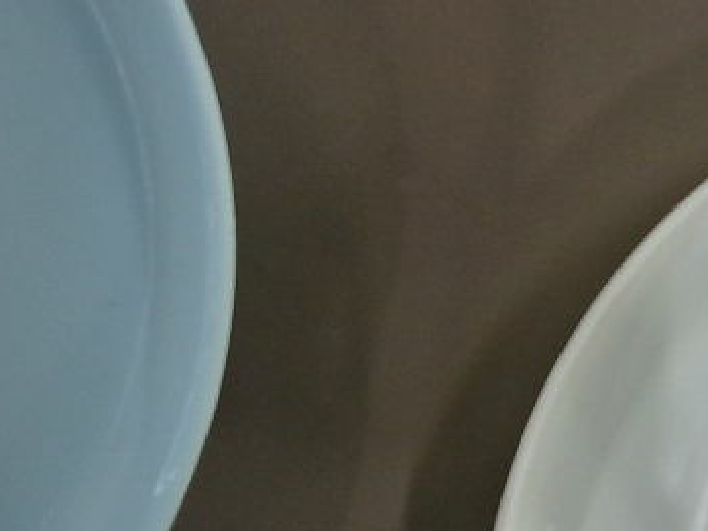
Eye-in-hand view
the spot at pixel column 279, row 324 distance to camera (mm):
157
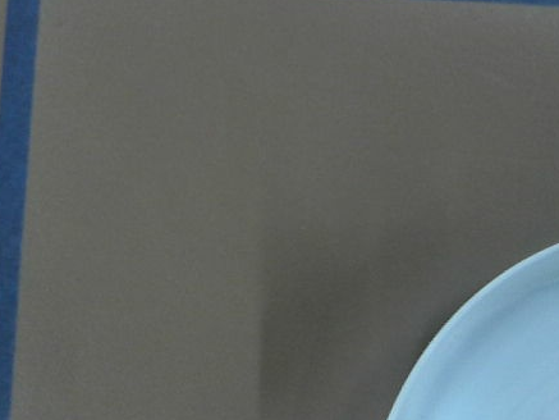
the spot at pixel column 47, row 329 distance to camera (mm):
194
